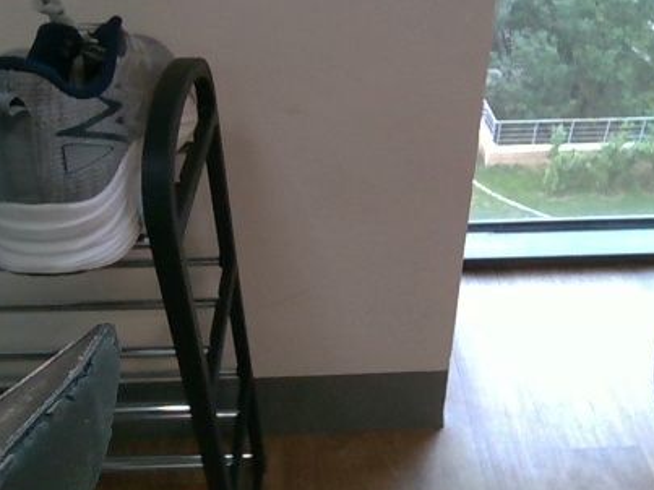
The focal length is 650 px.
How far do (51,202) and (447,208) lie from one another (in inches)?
15.94

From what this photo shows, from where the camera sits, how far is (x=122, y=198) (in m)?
0.377

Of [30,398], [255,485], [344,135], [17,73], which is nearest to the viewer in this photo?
[30,398]

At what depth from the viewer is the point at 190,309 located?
37.4 centimetres

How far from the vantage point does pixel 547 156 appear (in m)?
1.055

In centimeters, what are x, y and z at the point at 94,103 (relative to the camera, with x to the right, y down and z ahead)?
(-12.7, -7.8, 35.0)

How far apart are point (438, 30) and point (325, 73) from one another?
0.334 feet

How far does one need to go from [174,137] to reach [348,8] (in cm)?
23.4

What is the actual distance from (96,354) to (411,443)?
33.17 inches

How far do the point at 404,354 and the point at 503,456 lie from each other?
0.211m

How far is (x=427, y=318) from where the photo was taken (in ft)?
2.509

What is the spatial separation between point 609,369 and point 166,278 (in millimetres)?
834

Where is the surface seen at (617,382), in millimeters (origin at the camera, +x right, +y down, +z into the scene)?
(433, 204, 966)

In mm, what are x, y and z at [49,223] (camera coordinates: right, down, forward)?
(-150, -12, 351)

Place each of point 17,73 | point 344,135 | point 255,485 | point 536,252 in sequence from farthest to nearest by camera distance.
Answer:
point 536,252 → point 255,485 → point 344,135 → point 17,73

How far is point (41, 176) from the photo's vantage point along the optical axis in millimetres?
345

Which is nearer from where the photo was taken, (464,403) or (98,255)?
(98,255)

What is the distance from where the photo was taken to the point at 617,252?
3.802 feet

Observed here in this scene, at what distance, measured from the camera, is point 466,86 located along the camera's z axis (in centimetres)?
56.3

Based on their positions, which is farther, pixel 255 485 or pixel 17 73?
pixel 255 485

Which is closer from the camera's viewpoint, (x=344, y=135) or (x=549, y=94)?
(x=344, y=135)

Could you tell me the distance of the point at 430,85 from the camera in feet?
1.835

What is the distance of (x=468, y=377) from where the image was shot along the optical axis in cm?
97.3
